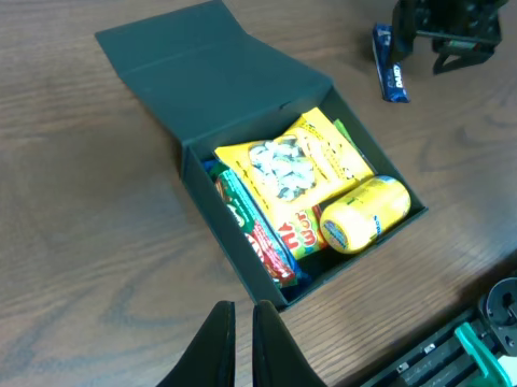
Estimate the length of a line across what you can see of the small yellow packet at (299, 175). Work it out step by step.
Real size ≈ 9.0 cm
Opposite edges: (280, 136), (315, 205)
Apparent size = √((315 − 280)² + (205 − 136)²) = 77 px
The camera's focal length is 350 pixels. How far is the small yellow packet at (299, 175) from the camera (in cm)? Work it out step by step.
Distance from the camera = focal length × real size / apparent size = 350 × 9.0 / 77 = 40.9 cm
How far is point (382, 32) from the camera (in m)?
0.546
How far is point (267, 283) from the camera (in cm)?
32.2
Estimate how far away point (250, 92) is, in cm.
39.9
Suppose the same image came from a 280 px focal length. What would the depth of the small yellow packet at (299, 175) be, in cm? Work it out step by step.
Distance from the camera = focal length × real size / apparent size = 280 × 9.0 / 77 = 32.7 cm
